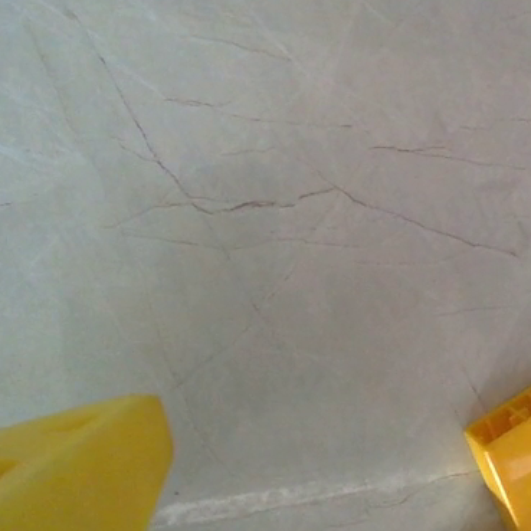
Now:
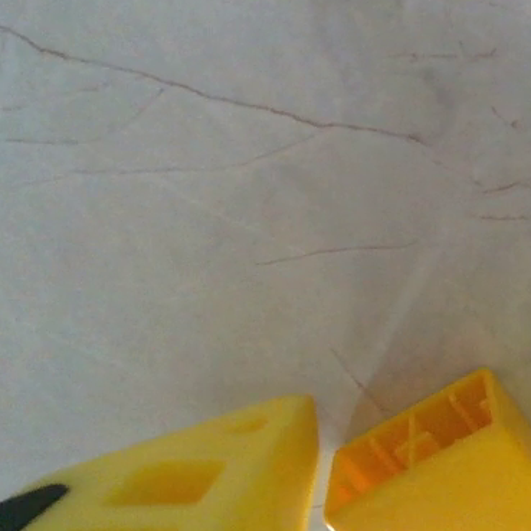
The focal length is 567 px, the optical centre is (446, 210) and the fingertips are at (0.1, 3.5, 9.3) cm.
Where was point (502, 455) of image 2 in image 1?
out of view
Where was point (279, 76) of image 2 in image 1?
[458, 220]
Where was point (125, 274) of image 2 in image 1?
[365, 321]
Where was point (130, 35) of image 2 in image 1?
[397, 197]
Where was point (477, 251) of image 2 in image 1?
out of view
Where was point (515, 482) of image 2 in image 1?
out of view
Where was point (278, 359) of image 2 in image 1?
[435, 373]
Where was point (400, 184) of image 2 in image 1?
[504, 275]
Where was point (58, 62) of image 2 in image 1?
[360, 209]
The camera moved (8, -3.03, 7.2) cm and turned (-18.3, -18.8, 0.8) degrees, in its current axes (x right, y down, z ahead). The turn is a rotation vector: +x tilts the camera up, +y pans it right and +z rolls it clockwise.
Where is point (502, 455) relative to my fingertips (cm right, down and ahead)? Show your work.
In image 1: out of view, so can't triangulate
Depth ≈ 8.3 cm
Right of the camera = (x - centre x) · depth / focal length = (502 - 446) · 8.3 / 567 = 0.8 cm
Down from the camera = (y - centre y) · depth / focal length = (455 - 210) · 8.3 / 567 = 3.6 cm
Offset = (right, down, depth) - fingertips = (0.8, 3.6, 8.3) - (0.1, 3.5, 9.3) = (0.7, 0.1, -1.0) cm
Would closing now pinch that exact spot? yes
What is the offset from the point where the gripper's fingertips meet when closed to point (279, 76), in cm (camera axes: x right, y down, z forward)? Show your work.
In image 1: (458, 220)
Lens distortion: small
Without the rotation = (458, 220) rotated by (18.3, 18.8, -0.8) degrees = (659, 24)
Shift in x = 659 - 279 = 380 px
Pixels from centre = 659 - 446 = 213 px
Depth = (focal length · move right - pixels from centre · move ahead) / shift = (567 · 8 - 213 · 7.2) / 380 = (4536 - 1533.6) / 380 = 3002.4 / 380 = 7.9 cm
Right of the camera = (x - centre x) · depth / focal length = (279 - 446) · 7.9 / 567 = -2.3 cm
Down from the camera = (y - centre y) · depth / focal length = (76 - 210) · 7.9 / 567 = -1.9 cm
Offset = (right, down, depth) - fingertips = (-2.3, -1.9, 7.9) - (0.1, 3.5, 9.3) = (-2.4, -5.4, -1.4) cm
Would closing now pinch that exact spot? no
